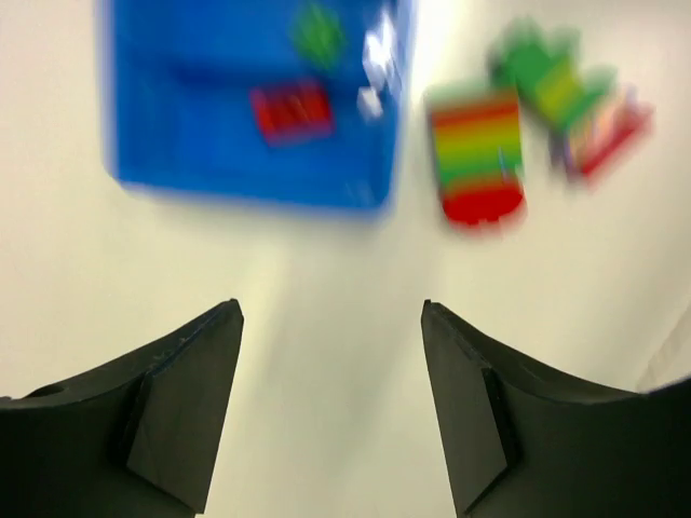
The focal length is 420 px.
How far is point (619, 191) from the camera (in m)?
0.347
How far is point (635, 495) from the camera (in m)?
0.046
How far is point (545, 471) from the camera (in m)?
0.061
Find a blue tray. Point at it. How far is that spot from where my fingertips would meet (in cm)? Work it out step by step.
Where the fingertips would meet: pixel (330, 312), depth ≈ 14.9 cm
Blue tray: pixel (188, 59), depth ≈ 34.2 cm
Forward = object depth − fingertip depth = 34.2 − 14.9 = 19.3 cm
Right of the fingertips ≈ -12.5 cm
Down from the fingertips ≈ -18.1 cm
Straight-line distance = √(forward² + right² + down²) = √(19.3² + (-12.5)² + (-18.1)²) = 29.3 cm
